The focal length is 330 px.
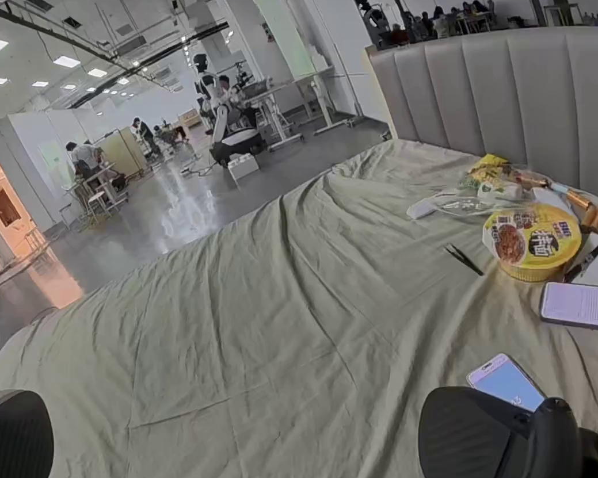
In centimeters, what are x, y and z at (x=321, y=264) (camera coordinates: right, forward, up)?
(5.3, 76.0, -6.0)

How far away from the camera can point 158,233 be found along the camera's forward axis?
320.1cm

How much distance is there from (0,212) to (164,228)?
578.0cm

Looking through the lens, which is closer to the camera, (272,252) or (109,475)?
(109,475)

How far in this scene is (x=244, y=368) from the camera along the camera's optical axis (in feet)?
1.849

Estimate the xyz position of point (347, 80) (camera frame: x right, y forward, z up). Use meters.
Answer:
(0.604, 3.434, 1.780)

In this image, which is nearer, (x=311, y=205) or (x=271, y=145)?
(x=311, y=205)

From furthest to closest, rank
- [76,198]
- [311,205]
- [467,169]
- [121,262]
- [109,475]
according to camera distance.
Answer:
[76,198], [121,262], [311,205], [467,169], [109,475]

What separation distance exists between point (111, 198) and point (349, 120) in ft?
13.969

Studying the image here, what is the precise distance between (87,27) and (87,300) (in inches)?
339.99

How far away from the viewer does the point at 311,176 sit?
278.6 cm

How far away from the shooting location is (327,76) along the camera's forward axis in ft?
13.127

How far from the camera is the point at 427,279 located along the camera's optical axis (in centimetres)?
59.2

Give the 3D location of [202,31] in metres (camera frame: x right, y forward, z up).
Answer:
(-2.087, 6.540, 4.973)

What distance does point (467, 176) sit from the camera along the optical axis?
2.651 ft

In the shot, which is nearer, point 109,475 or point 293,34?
point 109,475

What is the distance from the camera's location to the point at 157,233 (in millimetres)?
3220

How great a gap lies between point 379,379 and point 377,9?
17.465 ft

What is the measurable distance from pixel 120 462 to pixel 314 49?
4103 mm

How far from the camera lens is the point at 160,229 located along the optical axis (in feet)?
10.756

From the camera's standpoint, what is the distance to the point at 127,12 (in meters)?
6.132

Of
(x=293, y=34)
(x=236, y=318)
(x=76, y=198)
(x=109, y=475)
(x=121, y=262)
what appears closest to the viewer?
(x=109, y=475)

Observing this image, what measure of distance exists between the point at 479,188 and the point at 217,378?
68.4 cm
